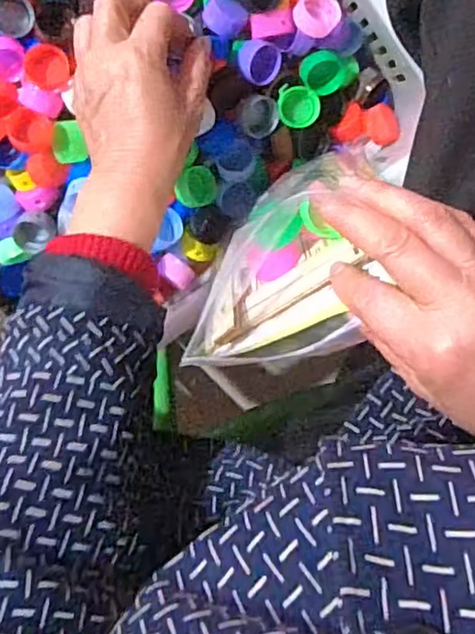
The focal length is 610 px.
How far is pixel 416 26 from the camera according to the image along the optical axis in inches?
13.58

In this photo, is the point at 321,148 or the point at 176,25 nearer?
the point at 176,25

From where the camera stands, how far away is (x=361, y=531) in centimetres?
21.1

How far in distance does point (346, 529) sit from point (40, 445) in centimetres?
16.3

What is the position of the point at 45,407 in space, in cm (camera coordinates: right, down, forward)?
(-9.5, 4.0, 31.6)

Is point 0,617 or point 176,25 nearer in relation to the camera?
point 0,617

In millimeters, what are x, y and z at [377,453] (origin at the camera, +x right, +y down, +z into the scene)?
(48, 43, 230)

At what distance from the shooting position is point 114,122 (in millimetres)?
363

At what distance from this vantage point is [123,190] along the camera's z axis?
361 mm

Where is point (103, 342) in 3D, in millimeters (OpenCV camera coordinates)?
(-71, 9, 331)

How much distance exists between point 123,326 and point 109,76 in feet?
0.503

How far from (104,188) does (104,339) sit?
0.309ft

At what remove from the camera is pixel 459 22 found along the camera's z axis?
314mm

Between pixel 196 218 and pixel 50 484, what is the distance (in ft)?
0.824

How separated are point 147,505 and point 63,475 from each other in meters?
0.058

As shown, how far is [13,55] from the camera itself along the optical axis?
427 mm

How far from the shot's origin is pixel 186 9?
1.403 feet

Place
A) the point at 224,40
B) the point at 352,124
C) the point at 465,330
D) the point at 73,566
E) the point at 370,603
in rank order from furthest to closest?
the point at 352,124 → the point at 224,40 → the point at 73,566 → the point at 465,330 → the point at 370,603

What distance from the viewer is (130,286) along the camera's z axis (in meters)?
0.345

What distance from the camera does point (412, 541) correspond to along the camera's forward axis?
0.691ft

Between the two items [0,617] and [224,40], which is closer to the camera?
[0,617]

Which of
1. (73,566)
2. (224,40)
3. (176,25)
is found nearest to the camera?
(73,566)

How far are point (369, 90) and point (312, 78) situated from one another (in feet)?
0.181
